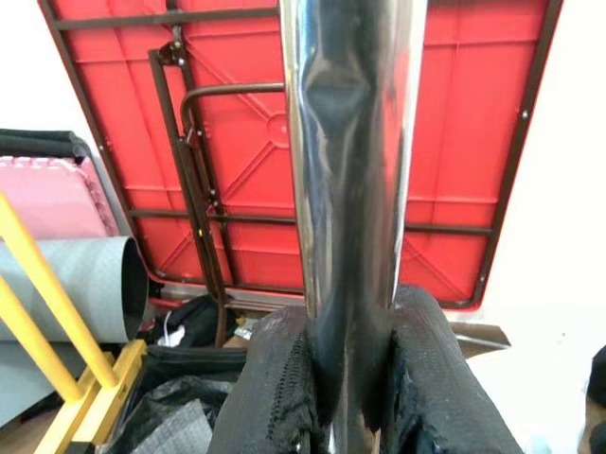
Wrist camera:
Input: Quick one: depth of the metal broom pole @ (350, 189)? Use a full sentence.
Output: The camera depth at the metal broom pole @ (350, 189) is 6.4cm.
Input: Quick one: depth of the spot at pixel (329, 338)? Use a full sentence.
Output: The camera depth at the spot at pixel (329, 338) is 6.8cm.
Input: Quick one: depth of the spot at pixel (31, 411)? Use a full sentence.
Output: The camera depth at the spot at pixel (31, 411) is 99.5cm.
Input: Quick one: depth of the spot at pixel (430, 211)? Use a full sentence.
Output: The camera depth at the spot at pixel (430, 211) is 78.5cm.
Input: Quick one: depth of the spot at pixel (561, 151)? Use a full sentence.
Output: The camera depth at the spot at pixel (561, 151) is 73.0cm.
